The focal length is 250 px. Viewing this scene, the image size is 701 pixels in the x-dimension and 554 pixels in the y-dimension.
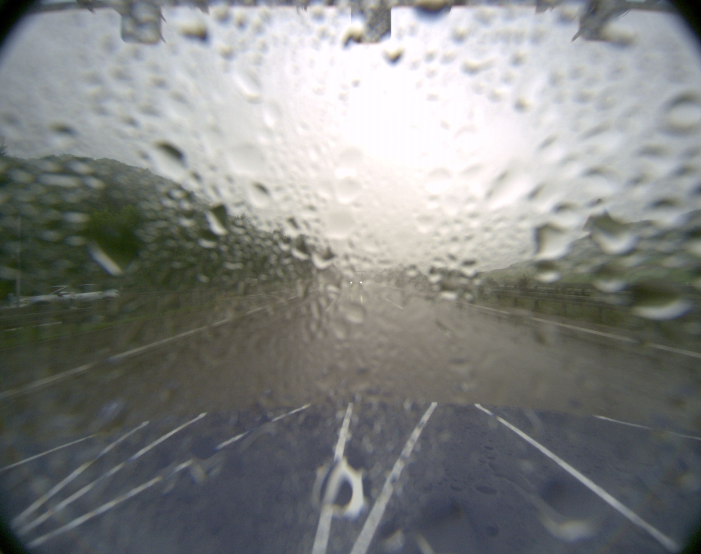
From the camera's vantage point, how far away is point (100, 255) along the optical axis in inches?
1415

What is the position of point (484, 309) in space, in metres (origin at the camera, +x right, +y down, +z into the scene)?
(6.03, 1.37, 11.22)

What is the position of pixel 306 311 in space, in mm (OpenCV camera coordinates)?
(-2259, 1585, 12222)

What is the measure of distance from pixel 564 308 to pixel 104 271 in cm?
5102

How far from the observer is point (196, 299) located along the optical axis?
46.8ft

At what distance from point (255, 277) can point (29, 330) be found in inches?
1652

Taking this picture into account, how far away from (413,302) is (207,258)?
41411 millimetres

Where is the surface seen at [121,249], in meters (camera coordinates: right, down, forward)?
(-35.54, -4.59, 37.94)

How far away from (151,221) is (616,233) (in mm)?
50662

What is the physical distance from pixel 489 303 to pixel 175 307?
54.2 ft

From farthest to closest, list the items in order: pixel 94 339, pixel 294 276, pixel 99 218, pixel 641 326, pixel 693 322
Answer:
1. pixel 294 276
2. pixel 99 218
3. pixel 94 339
4. pixel 641 326
5. pixel 693 322

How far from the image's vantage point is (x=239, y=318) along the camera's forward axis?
10.8m

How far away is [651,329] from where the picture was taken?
22.5ft

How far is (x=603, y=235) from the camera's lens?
24.7 ft

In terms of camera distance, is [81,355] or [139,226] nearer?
[81,355]

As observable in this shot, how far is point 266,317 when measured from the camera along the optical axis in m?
10.9

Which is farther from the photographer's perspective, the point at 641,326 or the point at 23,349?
the point at 641,326

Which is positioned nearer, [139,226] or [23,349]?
[23,349]

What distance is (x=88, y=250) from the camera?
3564 cm

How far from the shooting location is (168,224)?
40602 millimetres

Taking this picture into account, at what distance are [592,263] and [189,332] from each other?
13.1 metres

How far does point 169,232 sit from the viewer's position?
39698 mm

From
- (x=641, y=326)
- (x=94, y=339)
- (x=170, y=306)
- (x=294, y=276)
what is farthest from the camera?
(x=294, y=276)
